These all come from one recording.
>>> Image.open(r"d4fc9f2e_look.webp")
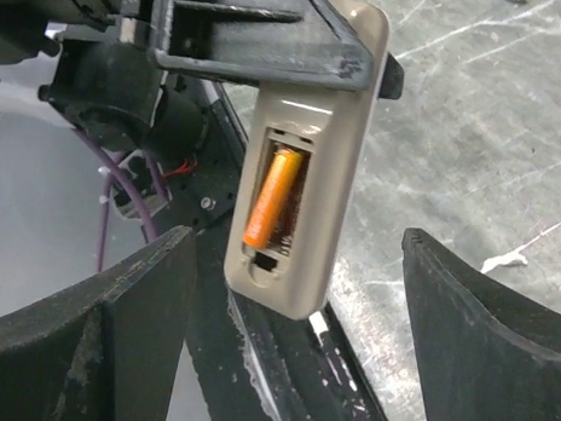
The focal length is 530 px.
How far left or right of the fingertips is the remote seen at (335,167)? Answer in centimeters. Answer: Right 1.3 cm.
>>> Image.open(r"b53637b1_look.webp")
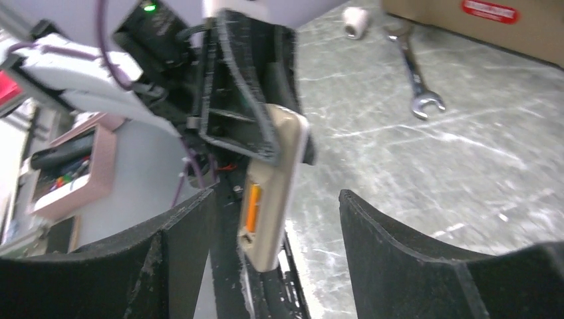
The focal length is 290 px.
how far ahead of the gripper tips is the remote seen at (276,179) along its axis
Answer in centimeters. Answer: 3.9 cm.
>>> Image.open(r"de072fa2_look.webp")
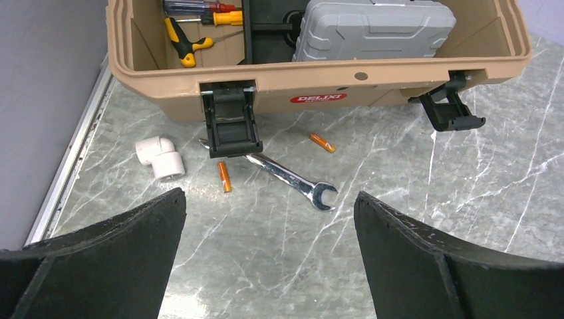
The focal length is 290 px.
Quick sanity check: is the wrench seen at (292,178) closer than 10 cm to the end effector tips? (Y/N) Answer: N.
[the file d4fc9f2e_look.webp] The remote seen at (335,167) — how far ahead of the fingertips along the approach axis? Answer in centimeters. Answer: 5.1 cm.
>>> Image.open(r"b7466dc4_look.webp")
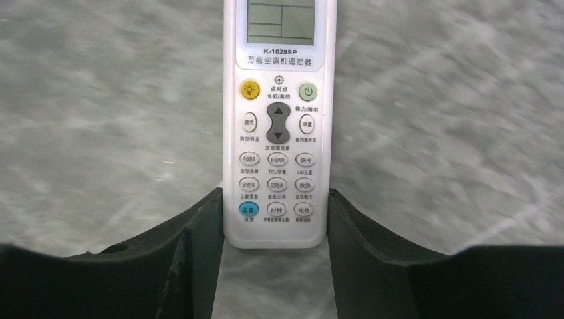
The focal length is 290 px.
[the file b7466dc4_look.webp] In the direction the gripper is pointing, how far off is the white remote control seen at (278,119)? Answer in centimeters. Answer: 1.5 cm.
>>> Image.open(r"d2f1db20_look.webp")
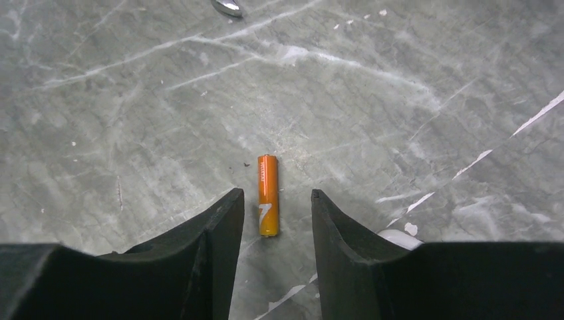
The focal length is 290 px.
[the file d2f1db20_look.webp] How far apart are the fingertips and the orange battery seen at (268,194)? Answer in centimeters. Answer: 0.8 cm.
